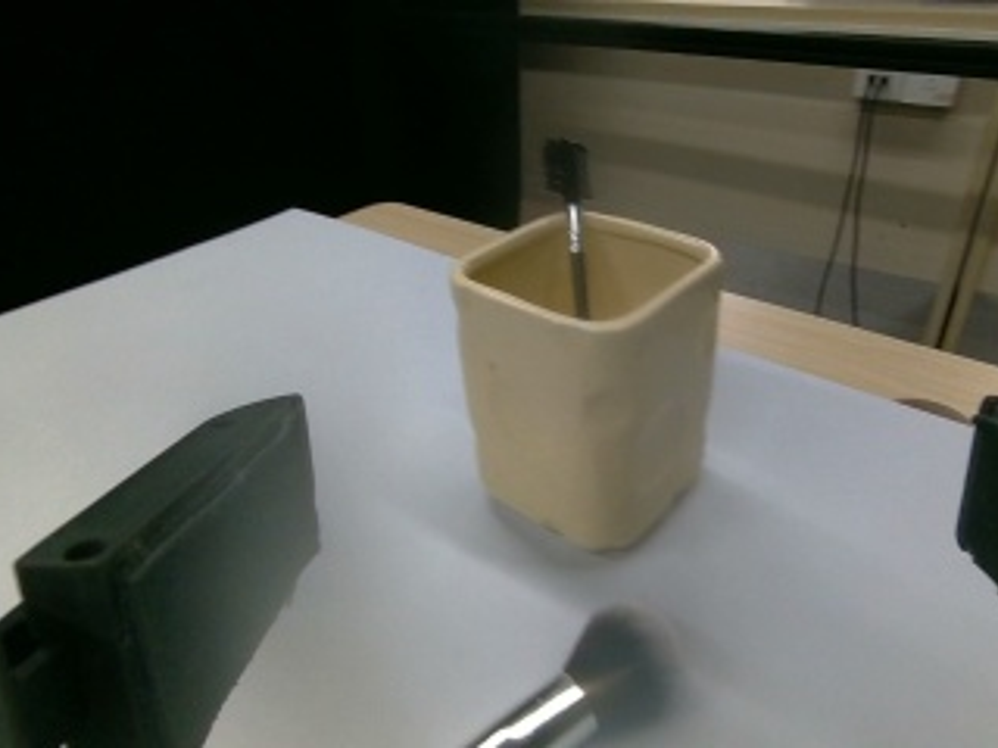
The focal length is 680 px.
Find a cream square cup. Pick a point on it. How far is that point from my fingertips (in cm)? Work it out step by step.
Where the fingertips would meet: pixel (629, 411), depth ~ 11.2 cm
Cream square cup: pixel (587, 381), depth ~ 21.8 cm
Ahead = object depth - fingertip depth = 21.8 - 11.2 = 10.6 cm
Right of the fingertips ~ -0.5 cm
Down from the fingertips ~ -0.3 cm
Straight-line distance = sqrt(ahead**2 + right**2 + down**2) = sqrt(10.6**2 + (-0.5)**2 + (-0.3)**2) = 10.6 cm
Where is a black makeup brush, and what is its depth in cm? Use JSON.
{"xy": [566, 699], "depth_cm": 20.2}
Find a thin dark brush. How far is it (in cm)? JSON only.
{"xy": [572, 232], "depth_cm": 28.3}
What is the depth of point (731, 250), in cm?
159.0
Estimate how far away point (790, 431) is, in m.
0.330
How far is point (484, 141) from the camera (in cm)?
140.2
